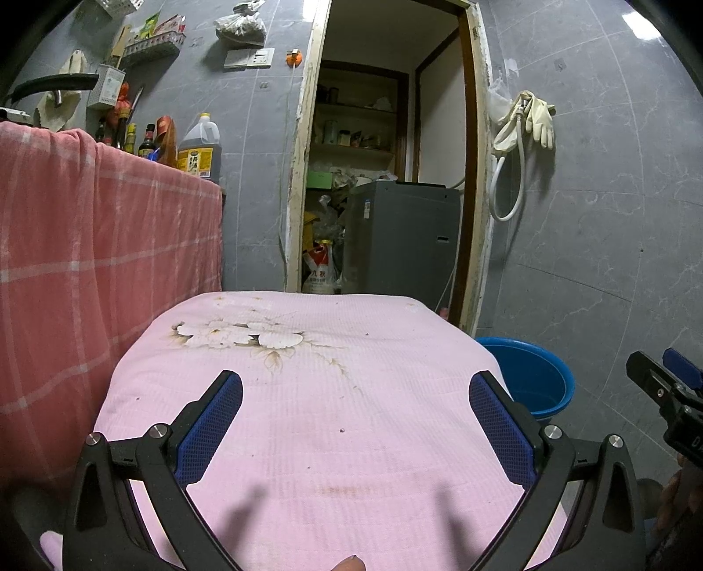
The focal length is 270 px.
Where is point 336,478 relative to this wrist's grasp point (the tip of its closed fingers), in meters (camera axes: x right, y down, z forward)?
(-0.010, 0.076, 0.007)

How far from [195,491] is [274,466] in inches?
2.23

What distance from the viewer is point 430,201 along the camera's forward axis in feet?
4.17

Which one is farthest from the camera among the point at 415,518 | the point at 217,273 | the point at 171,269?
the point at 217,273

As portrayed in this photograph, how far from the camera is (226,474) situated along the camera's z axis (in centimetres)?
13.0

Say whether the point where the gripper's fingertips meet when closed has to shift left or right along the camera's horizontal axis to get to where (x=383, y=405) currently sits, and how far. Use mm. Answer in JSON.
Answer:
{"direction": "right", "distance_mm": 25}

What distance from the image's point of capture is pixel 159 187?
0.32 meters

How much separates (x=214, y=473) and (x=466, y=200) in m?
1.18

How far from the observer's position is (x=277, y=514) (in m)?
0.11

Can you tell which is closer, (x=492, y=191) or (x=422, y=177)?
(x=492, y=191)

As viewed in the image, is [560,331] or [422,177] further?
[422,177]

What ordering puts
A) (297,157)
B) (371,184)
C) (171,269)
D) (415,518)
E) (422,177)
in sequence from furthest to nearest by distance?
1. (422,177)
2. (371,184)
3. (297,157)
4. (171,269)
5. (415,518)

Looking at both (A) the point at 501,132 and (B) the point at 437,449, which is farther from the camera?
(A) the point at 501,132

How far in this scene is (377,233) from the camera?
124.1cm

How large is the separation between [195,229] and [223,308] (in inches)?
9.81

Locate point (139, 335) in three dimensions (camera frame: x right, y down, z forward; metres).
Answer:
(-0.321, 0.059, 0.307)

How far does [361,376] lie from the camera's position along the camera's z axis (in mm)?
242

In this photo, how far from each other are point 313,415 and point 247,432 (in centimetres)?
5.2

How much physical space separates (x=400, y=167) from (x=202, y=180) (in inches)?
71.34

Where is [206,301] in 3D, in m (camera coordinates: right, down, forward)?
(-0.247, 0.009, 0.407)

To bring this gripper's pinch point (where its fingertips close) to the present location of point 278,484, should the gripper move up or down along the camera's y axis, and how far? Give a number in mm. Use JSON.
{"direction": "down", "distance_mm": 80}

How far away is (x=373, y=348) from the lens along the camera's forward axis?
30.1 centimetres

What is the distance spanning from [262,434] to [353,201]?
4.878ft

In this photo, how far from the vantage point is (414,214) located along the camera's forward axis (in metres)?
1.27

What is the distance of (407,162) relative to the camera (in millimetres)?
1947

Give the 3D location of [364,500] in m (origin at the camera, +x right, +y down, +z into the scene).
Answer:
(0.006, 0.116, 0.121)

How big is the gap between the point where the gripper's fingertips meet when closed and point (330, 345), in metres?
0.16
